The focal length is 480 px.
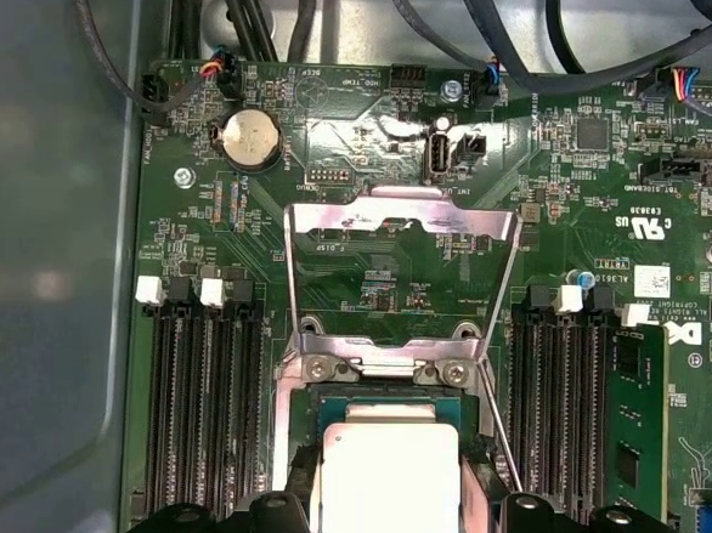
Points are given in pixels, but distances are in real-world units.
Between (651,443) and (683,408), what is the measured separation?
0.041 metres

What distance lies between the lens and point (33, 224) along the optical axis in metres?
0.121

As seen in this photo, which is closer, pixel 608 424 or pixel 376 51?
pixel 608 424

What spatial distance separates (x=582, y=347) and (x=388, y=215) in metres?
0.091

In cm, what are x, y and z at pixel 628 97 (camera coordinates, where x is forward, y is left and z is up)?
(17.3, -10.0, 6.2)

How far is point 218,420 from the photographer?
166mm

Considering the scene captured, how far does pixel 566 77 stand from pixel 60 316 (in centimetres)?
17.7

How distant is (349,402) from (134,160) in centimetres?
11.2

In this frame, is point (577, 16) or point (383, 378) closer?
point (383, 378)

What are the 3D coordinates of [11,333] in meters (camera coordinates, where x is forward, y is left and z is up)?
(0.115, 0.082, -0.016)

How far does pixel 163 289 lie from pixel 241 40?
10.1 centimetres

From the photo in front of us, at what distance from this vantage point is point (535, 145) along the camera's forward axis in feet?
0.566

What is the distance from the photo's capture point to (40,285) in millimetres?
125

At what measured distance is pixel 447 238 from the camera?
17.1cm

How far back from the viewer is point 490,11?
12.7 centimetres

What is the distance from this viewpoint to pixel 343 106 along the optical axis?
0.569ft

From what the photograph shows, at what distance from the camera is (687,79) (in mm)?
154

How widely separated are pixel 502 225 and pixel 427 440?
71 millimetres

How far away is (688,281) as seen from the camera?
17.0 centimetres

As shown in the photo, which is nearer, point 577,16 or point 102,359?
point 102,359

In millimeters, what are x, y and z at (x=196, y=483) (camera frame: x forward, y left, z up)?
(165, 55, -75)
